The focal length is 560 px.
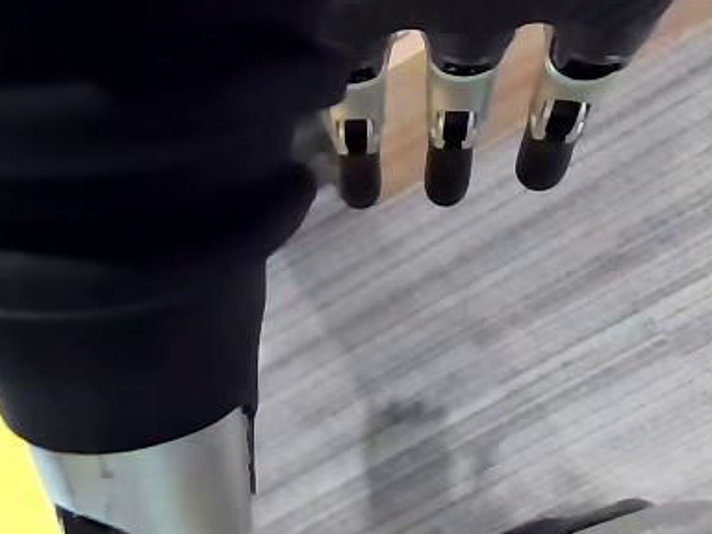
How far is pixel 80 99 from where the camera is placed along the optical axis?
0.04 m

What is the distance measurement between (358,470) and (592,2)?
22.72 inches

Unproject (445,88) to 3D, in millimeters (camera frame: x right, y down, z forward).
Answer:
(25, -50, 162)

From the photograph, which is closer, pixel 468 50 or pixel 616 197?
pixel 468 50

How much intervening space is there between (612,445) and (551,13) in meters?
0.55

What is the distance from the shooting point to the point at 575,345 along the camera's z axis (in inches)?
22.85

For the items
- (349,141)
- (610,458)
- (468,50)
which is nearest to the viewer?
(468,50)

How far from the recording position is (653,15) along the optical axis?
0.313ft

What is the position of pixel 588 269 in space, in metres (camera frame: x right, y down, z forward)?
(0.251, 0.004, 0.603)

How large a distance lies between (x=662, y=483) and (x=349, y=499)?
0.31 metres

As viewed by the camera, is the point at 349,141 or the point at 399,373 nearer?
the point at 349,141

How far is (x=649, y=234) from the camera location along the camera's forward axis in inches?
23.56

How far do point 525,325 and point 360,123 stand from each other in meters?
0.49

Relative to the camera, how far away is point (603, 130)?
65.2 cm

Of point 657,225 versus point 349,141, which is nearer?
point 349,141

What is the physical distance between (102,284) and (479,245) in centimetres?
62.0

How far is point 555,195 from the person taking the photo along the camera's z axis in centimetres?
64.2

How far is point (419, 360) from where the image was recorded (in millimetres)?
619

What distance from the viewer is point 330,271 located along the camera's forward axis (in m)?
0.68

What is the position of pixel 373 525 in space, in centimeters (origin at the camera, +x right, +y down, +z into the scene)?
(1.9, 27.4, 57.1)

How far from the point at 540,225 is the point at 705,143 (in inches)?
7.53

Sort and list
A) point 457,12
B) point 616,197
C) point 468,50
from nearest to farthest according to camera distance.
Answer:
point 457,12 → point 468,50 → point 616,197

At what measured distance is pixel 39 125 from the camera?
4.2 cm
